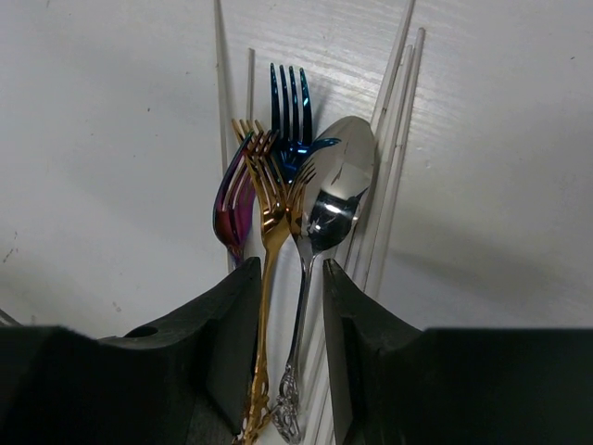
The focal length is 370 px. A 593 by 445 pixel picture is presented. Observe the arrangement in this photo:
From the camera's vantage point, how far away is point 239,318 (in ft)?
0.307

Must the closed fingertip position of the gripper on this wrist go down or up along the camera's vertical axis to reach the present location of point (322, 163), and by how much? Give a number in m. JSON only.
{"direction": "up", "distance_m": 0.046}

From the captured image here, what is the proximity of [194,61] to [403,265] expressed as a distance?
15.9cm

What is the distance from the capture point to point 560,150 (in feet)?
0.482

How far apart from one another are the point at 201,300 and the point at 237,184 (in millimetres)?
97

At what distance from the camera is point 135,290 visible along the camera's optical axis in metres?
0.259

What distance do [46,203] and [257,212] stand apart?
18.6 cm

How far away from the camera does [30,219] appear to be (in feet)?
0.949

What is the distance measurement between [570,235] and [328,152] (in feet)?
0.361

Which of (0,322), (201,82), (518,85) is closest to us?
(518,85)

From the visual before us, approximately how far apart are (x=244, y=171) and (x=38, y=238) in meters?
0.218

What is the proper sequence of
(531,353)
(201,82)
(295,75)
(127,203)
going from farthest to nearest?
(127,203) > (201,82) > (295,75) > (531,353)

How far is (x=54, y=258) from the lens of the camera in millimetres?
288

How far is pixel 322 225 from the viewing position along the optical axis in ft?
0.566

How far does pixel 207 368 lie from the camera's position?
6.4cm

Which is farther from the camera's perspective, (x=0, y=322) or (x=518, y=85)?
(x=0, y=322)

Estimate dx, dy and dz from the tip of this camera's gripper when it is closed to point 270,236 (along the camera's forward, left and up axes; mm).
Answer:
(35, 12, 10)

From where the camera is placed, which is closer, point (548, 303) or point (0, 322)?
point (548, 303)

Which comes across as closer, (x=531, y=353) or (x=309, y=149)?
(x=531, y=353)

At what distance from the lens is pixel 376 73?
0.168 metres

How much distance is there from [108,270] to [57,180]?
0.252 ft

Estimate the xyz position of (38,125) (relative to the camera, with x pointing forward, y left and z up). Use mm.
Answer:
(263, 195, 69)

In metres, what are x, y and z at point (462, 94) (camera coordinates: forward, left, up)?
(0.156, -0.068, 0.054)

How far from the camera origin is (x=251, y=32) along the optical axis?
0.612ft

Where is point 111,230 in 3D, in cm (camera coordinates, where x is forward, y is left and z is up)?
(25.6, 13.7, -0.7)

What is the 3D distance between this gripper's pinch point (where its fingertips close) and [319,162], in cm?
5.4

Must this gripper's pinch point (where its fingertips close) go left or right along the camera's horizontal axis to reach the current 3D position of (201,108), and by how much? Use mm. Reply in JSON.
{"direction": "left", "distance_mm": 53}
